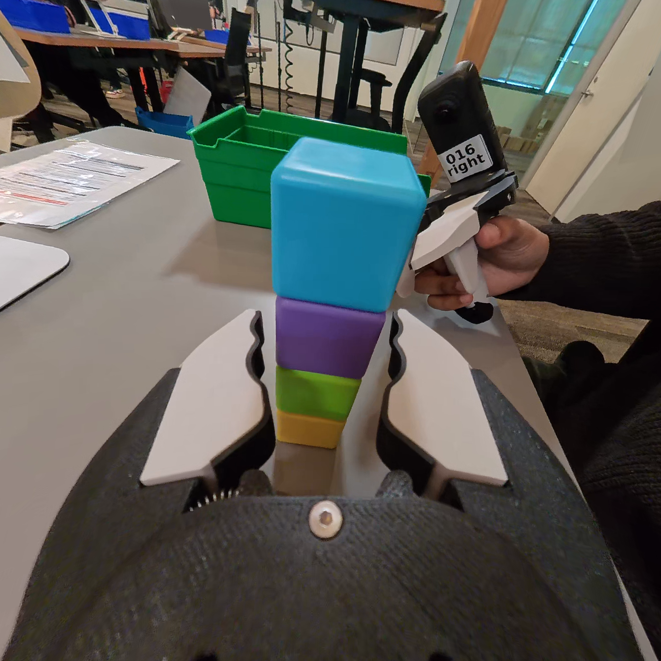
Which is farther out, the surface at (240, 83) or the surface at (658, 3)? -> the surface at (240, 83)
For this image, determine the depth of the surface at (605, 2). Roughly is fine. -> 3.3m
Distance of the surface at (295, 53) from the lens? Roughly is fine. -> 4.7m
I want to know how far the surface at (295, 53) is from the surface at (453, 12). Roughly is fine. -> 2.5m
